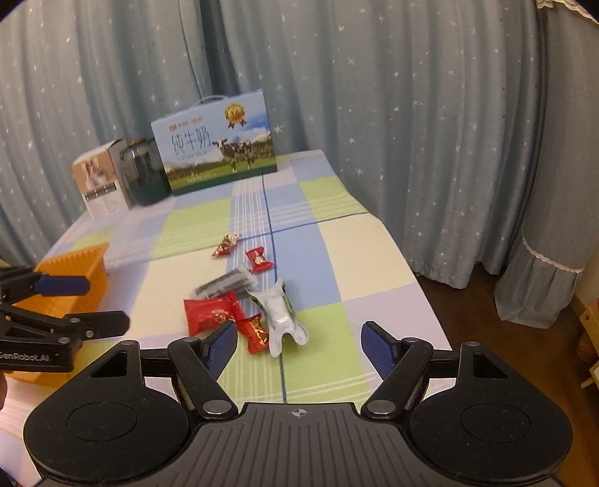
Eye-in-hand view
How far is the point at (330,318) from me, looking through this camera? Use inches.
12.0 in or so.
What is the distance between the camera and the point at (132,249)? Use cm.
Roughly 48.5 cm from the viewpoint.
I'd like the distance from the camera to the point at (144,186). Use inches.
I'd estimate 24.2 in.
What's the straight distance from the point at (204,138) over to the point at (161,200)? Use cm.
Just about 19.8 cm.
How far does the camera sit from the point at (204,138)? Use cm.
Estimated at 58.5 cm.
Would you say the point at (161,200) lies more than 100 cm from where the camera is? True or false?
False.
